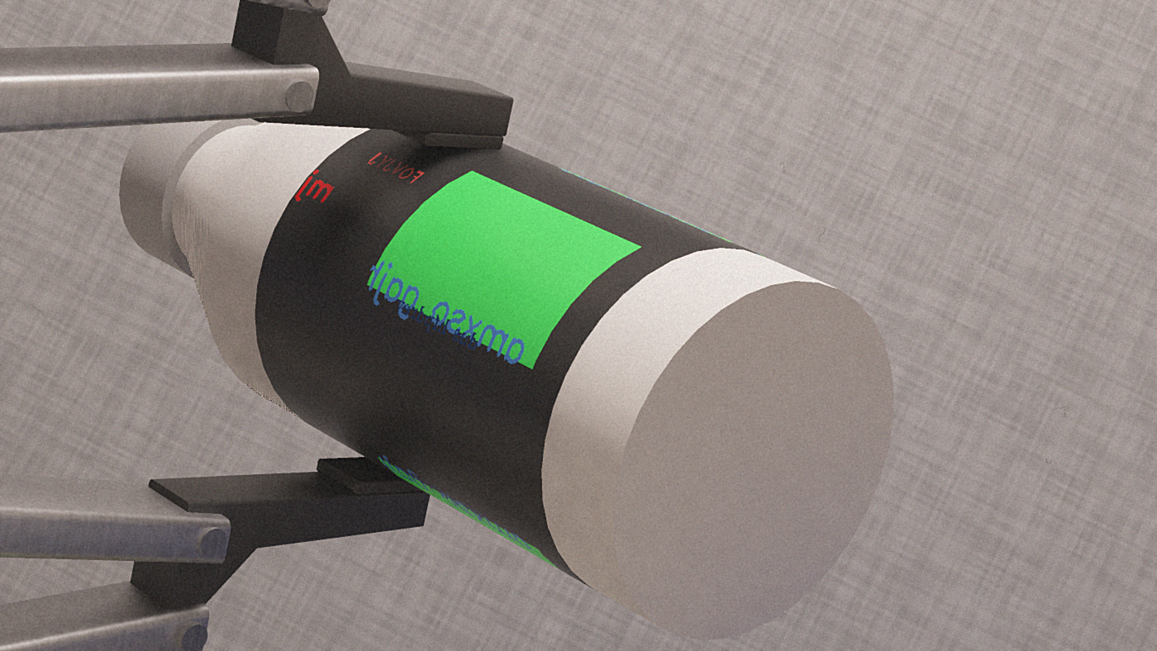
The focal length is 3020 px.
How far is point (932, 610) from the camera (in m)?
0.669
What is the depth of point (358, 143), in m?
0.458
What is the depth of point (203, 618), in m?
0.443
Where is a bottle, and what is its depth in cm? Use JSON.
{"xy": [535, 354], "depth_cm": 41.2}
